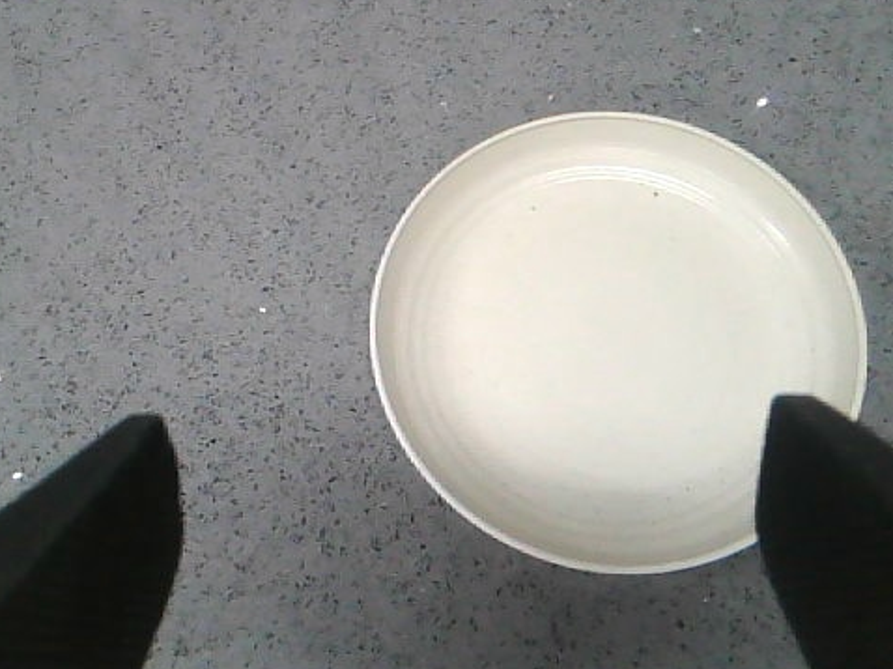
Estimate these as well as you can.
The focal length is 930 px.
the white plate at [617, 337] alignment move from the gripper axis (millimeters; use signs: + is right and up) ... [66, -108]
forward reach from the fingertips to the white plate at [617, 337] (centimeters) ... 23.6
